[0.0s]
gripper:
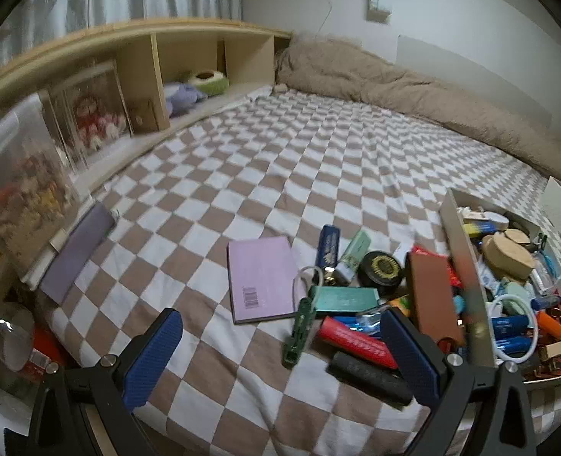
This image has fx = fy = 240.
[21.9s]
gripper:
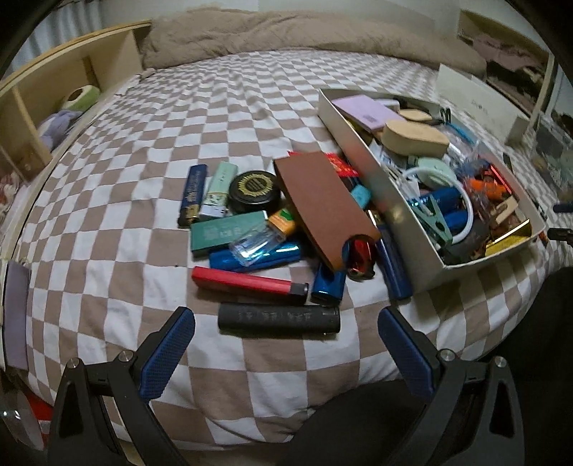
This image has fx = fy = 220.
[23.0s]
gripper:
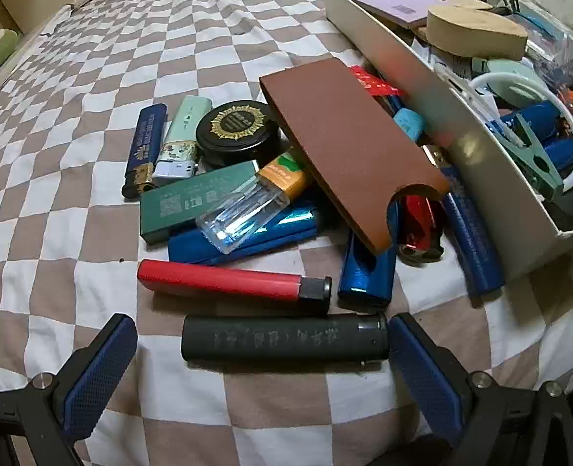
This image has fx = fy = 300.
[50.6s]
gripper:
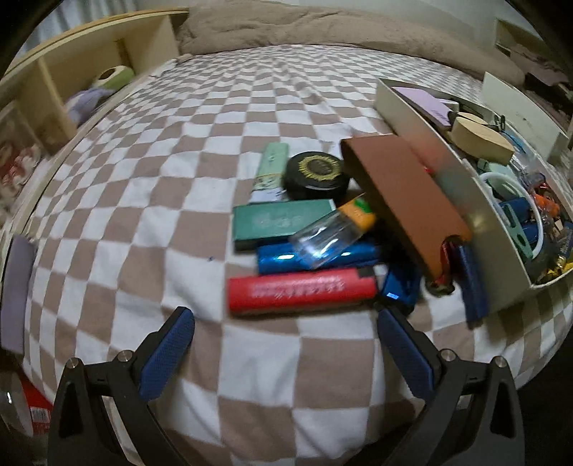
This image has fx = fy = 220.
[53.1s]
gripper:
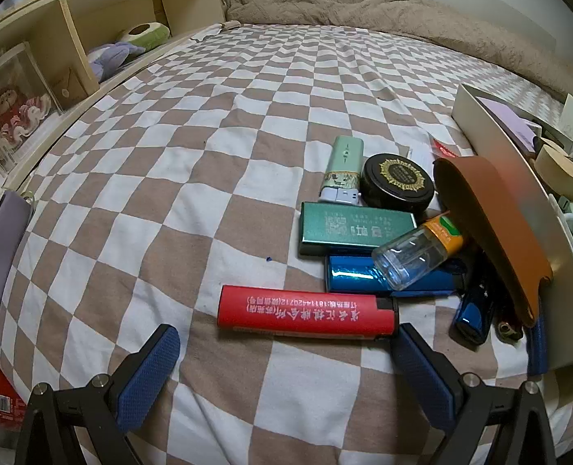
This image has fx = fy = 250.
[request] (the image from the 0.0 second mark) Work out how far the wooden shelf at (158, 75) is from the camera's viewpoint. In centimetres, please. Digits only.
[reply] 38.1
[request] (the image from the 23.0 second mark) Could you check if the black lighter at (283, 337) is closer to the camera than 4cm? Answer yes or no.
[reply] no
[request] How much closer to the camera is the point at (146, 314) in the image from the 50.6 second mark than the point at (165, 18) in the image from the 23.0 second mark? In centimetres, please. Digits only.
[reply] 22.6
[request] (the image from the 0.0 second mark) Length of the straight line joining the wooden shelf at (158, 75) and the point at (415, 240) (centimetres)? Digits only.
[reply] 57.1
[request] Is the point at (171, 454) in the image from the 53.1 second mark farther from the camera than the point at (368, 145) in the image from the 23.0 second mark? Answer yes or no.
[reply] no
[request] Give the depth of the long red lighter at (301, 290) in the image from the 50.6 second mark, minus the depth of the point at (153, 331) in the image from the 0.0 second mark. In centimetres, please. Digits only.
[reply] 2.4
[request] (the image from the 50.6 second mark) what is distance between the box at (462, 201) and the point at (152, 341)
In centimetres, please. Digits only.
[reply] 20.9
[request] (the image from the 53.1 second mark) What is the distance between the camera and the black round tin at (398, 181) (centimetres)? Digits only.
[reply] 14.0
